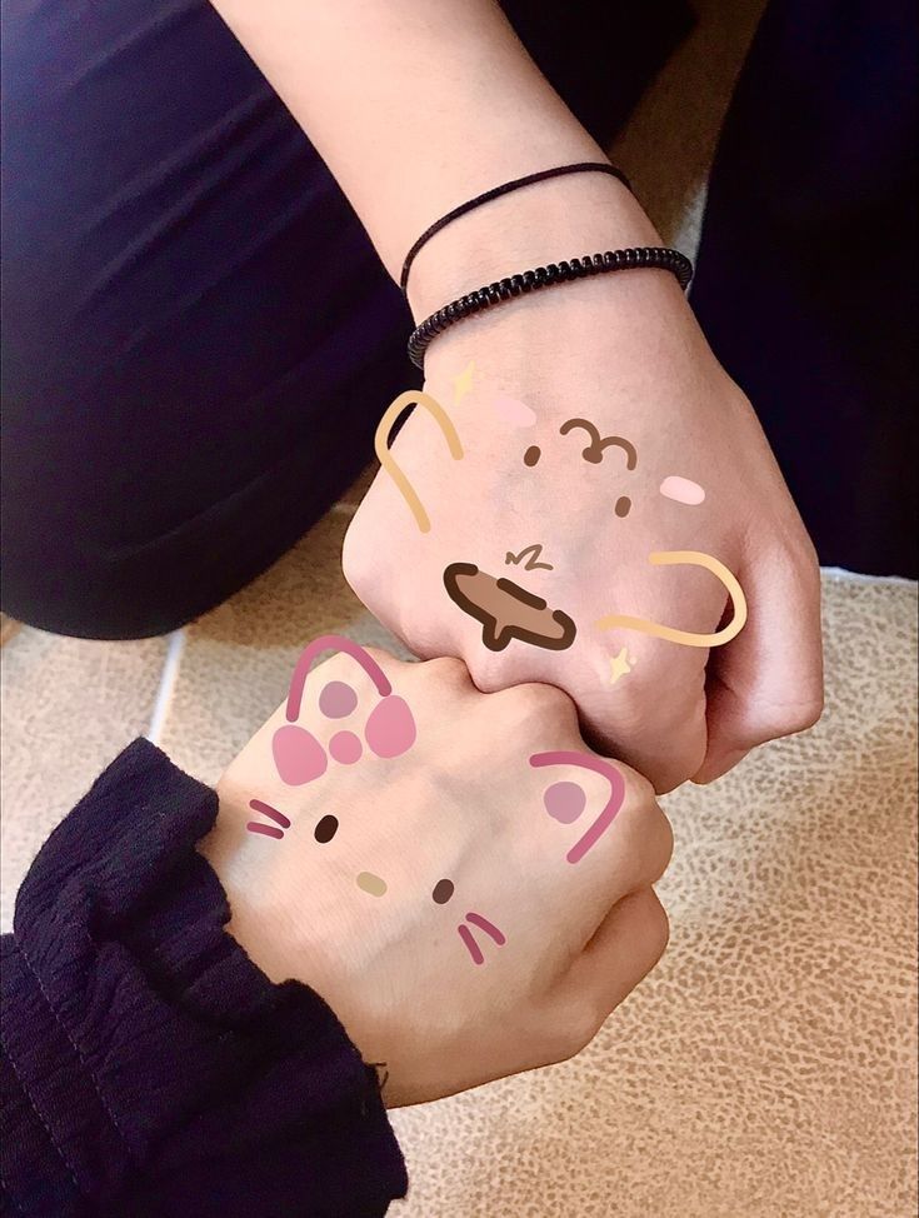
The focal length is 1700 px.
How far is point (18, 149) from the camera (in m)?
0.46
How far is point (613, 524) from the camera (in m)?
0.33
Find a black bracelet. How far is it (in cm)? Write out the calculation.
Location: (544, 280)
Opposite edges: (411, 333), (677, 250)
Span in the image = √((677 - 411)² + (333 - 250)²) = 279 px
Actual span ≈ 5.6 cm
Distance from the camera = focal length · actual span / span in the image = 1700 · 5.6 / 279 = 34.1 cm
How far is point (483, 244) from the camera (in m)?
0.35
